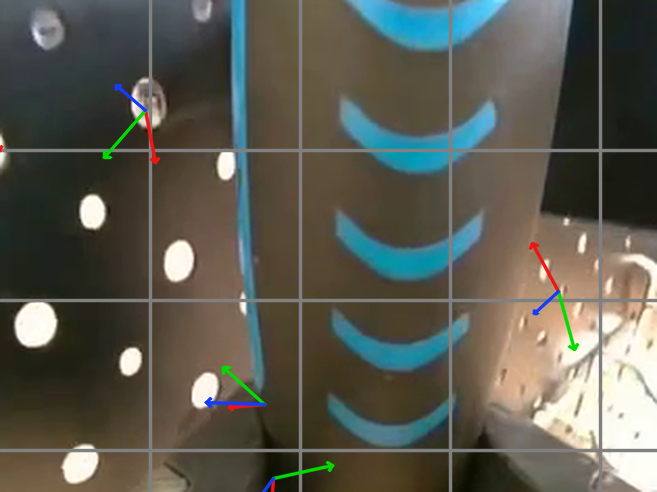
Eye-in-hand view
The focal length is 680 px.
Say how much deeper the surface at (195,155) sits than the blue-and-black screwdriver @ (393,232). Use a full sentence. Seen from the camera, the surface at (195,155) lies further off than the blue-and-black screwdriver @ (393,232) by about 4.9 cm.
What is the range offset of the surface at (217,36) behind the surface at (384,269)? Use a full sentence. The depth of the surface at (217,36) exceeds that of the surface at (384,269) by 4.6 cm.
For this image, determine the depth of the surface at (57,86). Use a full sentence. Looking through the camera, the surface at (57,86) is about 9.5 cm away.
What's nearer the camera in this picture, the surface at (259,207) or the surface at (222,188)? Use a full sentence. Out of the surface at (259,207) and the surface at (222,188), closest to the camera is the surface at (259,207).
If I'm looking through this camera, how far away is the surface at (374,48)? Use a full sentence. In camera coordinates, the surface at (374,48) has a depth of 6.0 cm.
